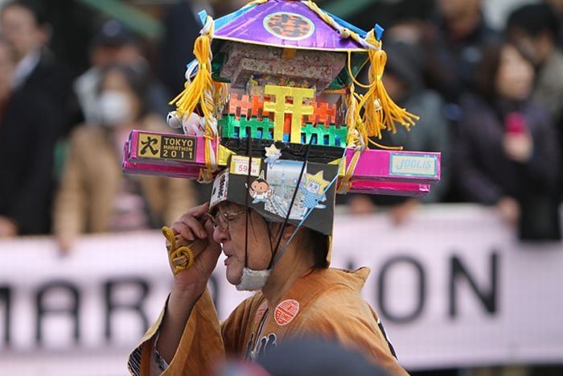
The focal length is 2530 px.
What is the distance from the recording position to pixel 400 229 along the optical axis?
47.4 ft

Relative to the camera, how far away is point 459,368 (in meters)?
14.6

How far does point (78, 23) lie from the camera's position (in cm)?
1856

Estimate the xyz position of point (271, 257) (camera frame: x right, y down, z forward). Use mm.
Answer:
(-29, 199, 7250)

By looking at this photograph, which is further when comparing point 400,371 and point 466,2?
point 466,2

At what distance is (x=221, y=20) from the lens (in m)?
7.28

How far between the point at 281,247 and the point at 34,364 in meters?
7.09

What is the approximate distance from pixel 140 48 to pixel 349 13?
1.97m

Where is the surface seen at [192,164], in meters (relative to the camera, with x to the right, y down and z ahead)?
(-0.25, -0.07, 7.07)

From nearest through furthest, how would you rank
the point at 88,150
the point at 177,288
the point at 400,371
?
1. the point at 400,371
2. the point at 177,288
3. the point at 88,150

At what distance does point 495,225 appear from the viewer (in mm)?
14555

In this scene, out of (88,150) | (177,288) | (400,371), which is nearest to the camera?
(400,371)

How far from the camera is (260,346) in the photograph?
721 centimetres

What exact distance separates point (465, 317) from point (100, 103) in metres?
2.43

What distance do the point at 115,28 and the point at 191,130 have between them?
8.23m

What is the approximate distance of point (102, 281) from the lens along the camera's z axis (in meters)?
14.3

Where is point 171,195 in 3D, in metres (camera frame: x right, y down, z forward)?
(-0.61, 0.04, 14.04)

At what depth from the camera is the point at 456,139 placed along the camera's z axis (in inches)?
572

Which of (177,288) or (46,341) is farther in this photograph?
(46,341)

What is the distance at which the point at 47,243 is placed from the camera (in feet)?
46.9

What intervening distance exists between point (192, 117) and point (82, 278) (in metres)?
7.10

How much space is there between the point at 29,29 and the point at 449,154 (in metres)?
2.87

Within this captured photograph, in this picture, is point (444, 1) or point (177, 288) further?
point (444, 1)
